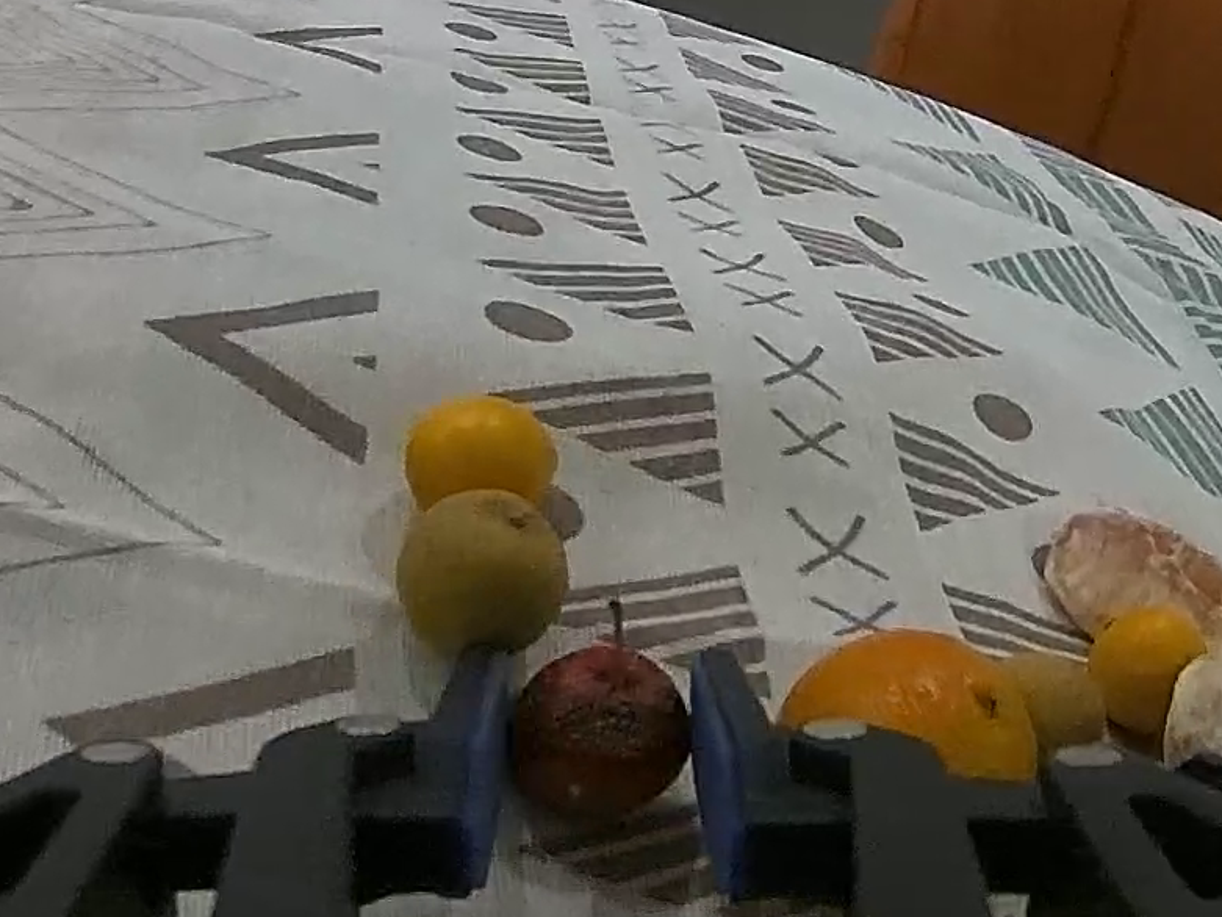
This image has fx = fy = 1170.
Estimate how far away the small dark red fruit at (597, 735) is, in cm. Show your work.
Actual size ≈ 2.1 cm
Edge pixels: (570, 653), (624, 817)
Apparent size = √((624 − 570)² + (817 − 653)²) = 173 px
Distance from the camera = focal length × actual size ÷ apparent size = 1170 × 2.1 ÷ 173 = 14.2 cm
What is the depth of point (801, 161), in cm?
37.7
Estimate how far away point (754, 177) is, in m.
0.358
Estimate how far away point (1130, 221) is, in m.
0.486
